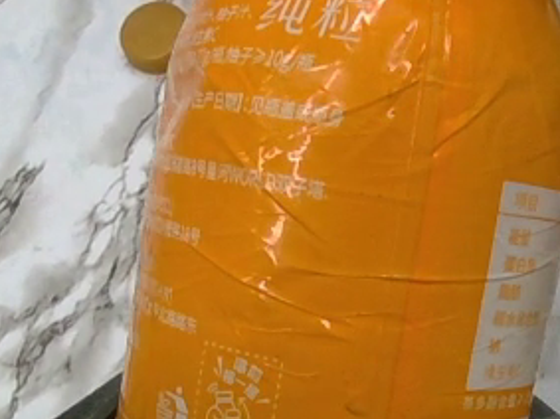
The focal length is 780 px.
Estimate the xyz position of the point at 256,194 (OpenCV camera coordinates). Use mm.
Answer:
(-3, -2, 92)

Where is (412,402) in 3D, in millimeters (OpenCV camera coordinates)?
(16, 23, 91)

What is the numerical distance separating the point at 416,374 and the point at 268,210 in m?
0.026

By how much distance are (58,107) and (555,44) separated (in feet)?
1.254

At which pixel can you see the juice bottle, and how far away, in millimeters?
[347,244], 90 millimeters

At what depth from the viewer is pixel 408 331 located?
9.0 centimetres

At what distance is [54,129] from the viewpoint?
44.1cm

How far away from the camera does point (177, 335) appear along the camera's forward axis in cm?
9.8

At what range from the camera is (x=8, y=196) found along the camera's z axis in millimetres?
429

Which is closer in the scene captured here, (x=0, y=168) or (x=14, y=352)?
(x=14, y=352)

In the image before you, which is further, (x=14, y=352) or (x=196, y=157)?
(x=14, y=352)

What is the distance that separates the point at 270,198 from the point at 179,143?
0.053ft

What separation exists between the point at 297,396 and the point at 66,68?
397mm

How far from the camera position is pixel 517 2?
96 millimetres

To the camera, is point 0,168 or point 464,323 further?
point 0,168

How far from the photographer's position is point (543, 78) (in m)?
0.095

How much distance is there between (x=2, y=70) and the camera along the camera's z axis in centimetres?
46.5

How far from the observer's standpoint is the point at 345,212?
0.294 ft
